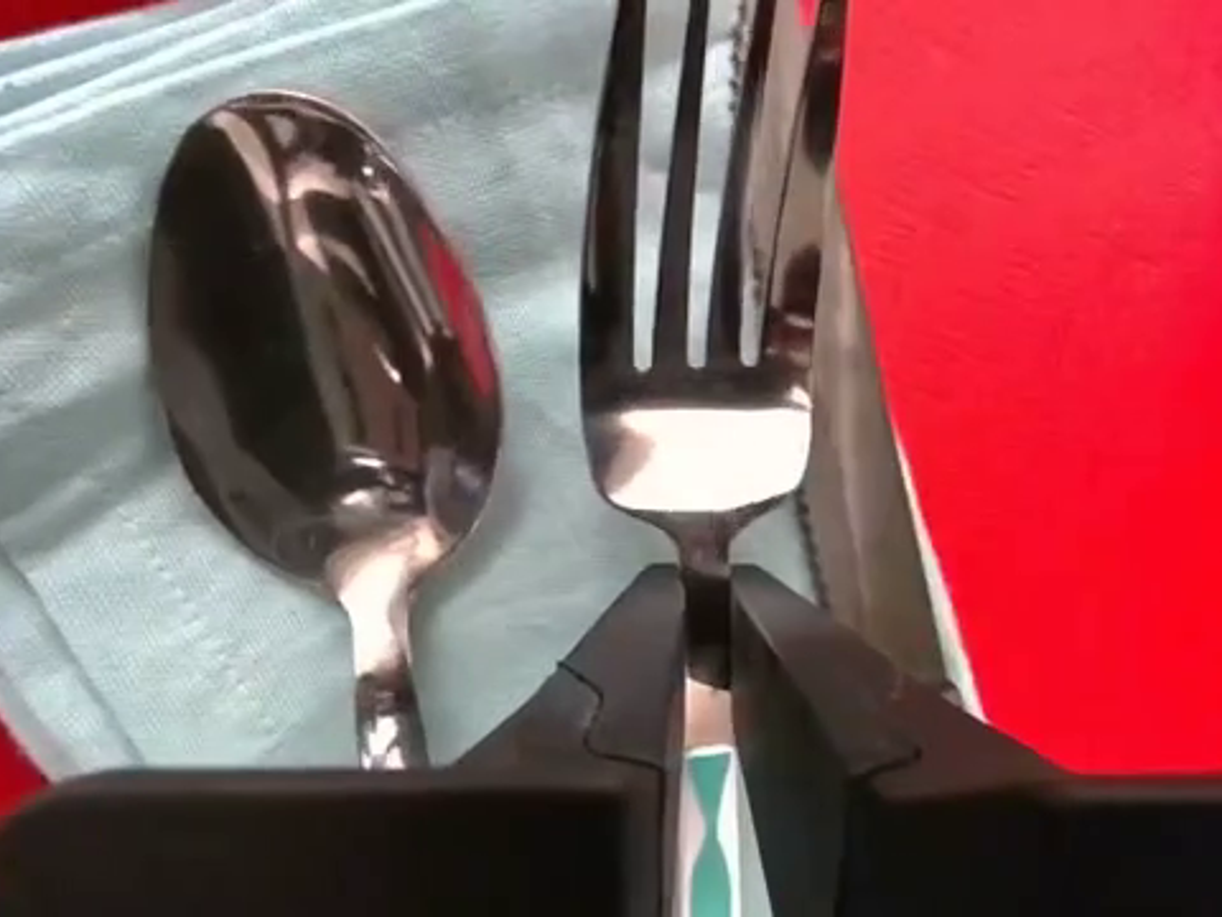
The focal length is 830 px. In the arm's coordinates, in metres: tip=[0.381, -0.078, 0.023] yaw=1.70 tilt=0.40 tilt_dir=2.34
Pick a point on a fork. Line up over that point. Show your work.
Fork: at (701, 454)
Where the gripper would land: (672, 581)
Offset right in the image ≈ -0.003 m
Offset up in the image ≈ 0.021 m
Image right, in the arm's axes = (cos(yaw), sin(yaw)) = (cos(1.70), sin(1.70)) = (-0.129, 0.992)
Image up, in the arm's axes = (-sin(yaw), cos(yaw)) = (-0.992, -0.129)
Move = offset right · image right + offset up · image up = -0.003 · (-0.129, 0.992) + 0.021 · (-0.992, -0.129) = (-0.020, -0.006) m
Target = tip + move = (0.381, -0.078) + (-0.020, -0.006) = (0.361, -0.084) m
Distance to move = √((-0.020)² + (-0.006)²) = 0.021 m
Already lined up (within 0.02 m)? 0.021 ≥ 0.02, so no
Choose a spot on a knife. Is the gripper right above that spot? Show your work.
Knife: at (841, 520)
Where the gripper would land: (672, 581)
Offset right in the image ≈ 0.024 m
Offset up in the image ≈ 0.009 m
Image right, in the arm's axes = (cos(yaw), sin(yaw)) = (cos(1.70), sin(1.70)) = (-0.129, 0.992)
Image up, in the arm's axes = (-sin(yaw), cos(yaw)) = (-0.992, -0.129)
Move = offset right · image right + offset up · image up = 0.024 · (-0.129, 0.992) + 0.009 · (-0.992, -0.129) = (-0.012, 0.023) m
Target = tip + move = (0.381, -0.078) + (-0.012, 0.023) = (0.369, -0.055) m
Distance to move = √((-0.012)² + 0.023²) = 0.026 m
Lined up (within 0.02 m)? 0.026 ≥ 0.02, so no
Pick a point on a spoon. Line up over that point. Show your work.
Spoon: at (327, 332)
Where the gripper would land: (672, 581)
Offset right in the image ≈ -0.047 m
Offset up in the image ≈ 0.036 m
Image right, in the arm's axes = (cos(yaw), sin(yaw)) = (cos(1.70), sin(1.70)) = (-0.129, 0.992)
Image up, in the arm's axes = (-sin(yaw), cos(yaw)) = (-0.992, -0.129)
Move = offset right · image right + offset up · image up = -0.047 · (-0.129, 0.992) + 0.036 · (-0.992, -0.129) = (-0.030, -0.051) m
Target = tip + move = (0.381, -0.078) + (-0.030, -0.051) = (0.351, -0.129) m
Distance to move = √((-0.030)² + (-0.051)²) = 0.059 m
Already lined up (within 0.02 m)? 0.059 ≥ 0.02, so no
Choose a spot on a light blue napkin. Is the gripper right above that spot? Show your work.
Light blue napkin: at (24, 383)
Where the gripper would land: (672, 581)
Offset right in the image ≈ -0.081 m
Offset up in the image ≈ 0.031 m
Image right, in the arm's axes = (cos(yaw), sin(yaw)) = (cos(1.70), sin(1.70)) = (-0.129, 0.992)
Image up, in the arm's axes = (-sin(yaw), cos(yaw)) = (-0.992, -0.129)
Move = offset right · image right + offset up · image up = -0.081 · (-0.129, 0.992) + 0.031 · (-0.992, -0.129) = (-0.020, -0.084) m
Target = tip + move = (0.381, -0.078) + (-0.020, -0.084) = (0.361, -0.162) m
Distance to move = √((-0.020)² + (-0.084)²) = 0.086 m
Lined up (within 0.02 m)? 0.086 ≥ 0.02, so no
